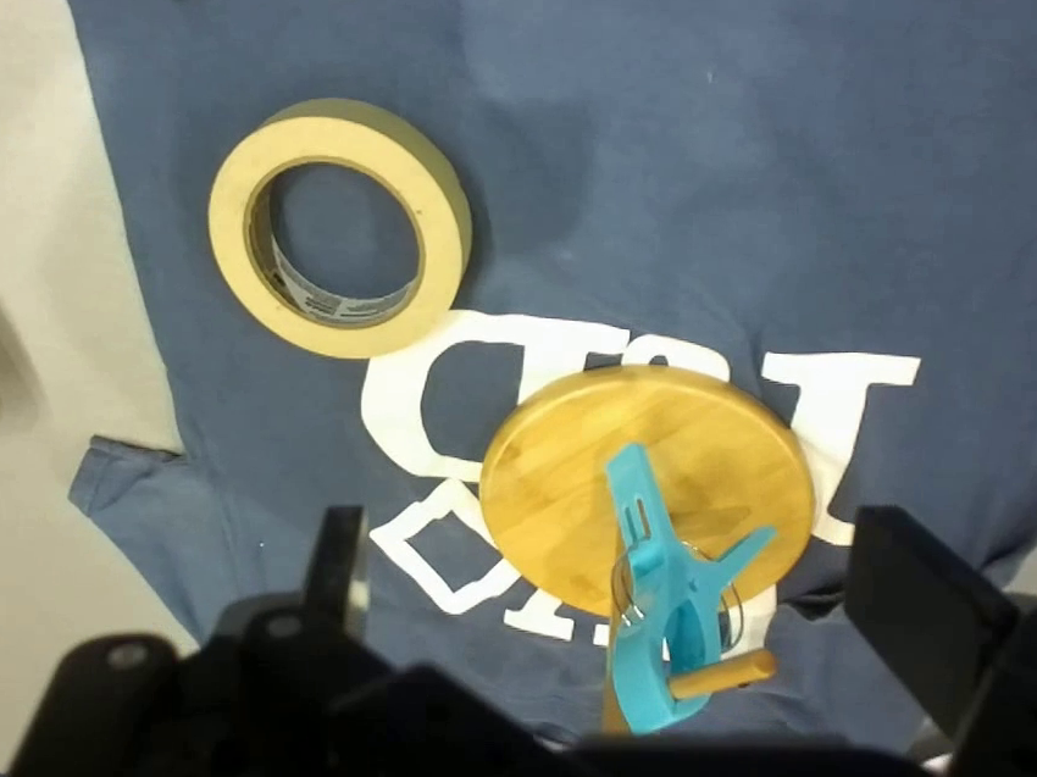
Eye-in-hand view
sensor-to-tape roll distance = 347 mm
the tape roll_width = 110 mm
